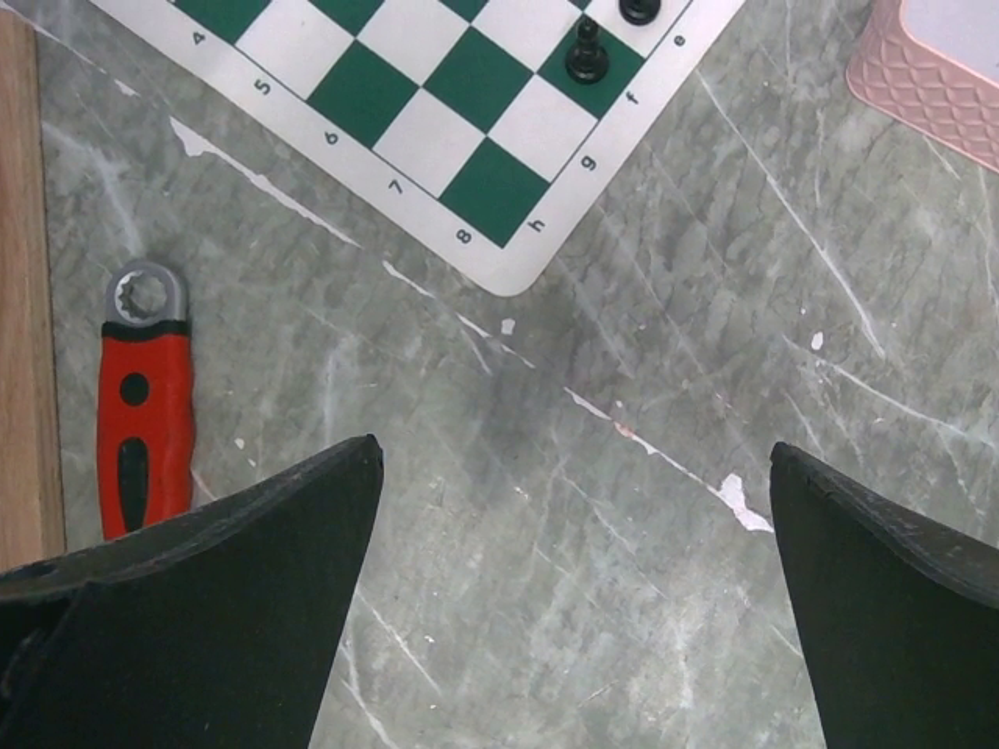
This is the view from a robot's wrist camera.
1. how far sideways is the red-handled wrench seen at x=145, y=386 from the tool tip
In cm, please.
18.6 left
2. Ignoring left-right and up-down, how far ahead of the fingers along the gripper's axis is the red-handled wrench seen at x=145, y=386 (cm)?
9.2
